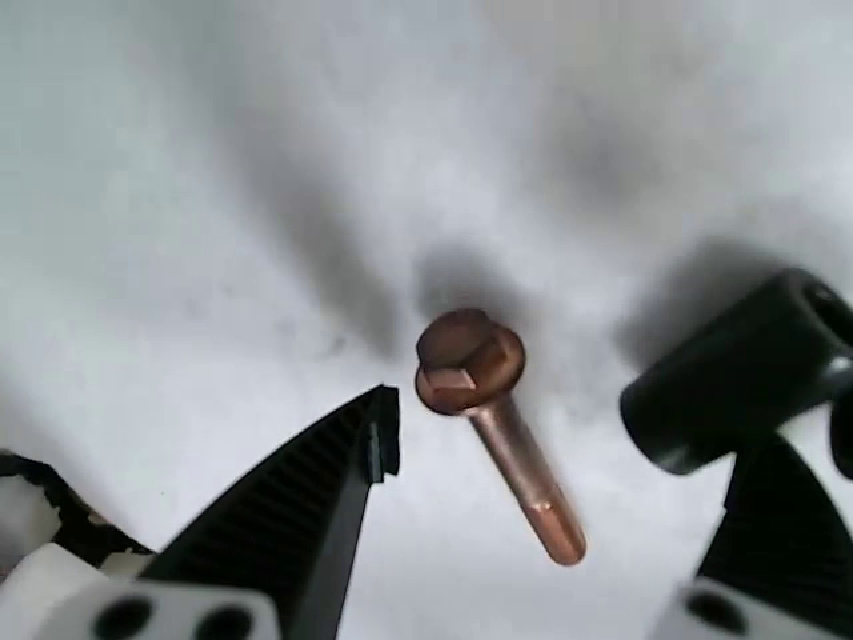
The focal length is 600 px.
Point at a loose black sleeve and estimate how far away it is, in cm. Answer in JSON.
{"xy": [740, 372], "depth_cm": 8.6}
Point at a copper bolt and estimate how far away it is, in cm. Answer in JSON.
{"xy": [469, 367], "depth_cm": 10.4}
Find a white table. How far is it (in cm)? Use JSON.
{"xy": [201, 199], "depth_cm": 11.2}
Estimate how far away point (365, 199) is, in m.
0.102
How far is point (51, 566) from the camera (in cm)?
19.2
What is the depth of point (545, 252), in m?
0.098
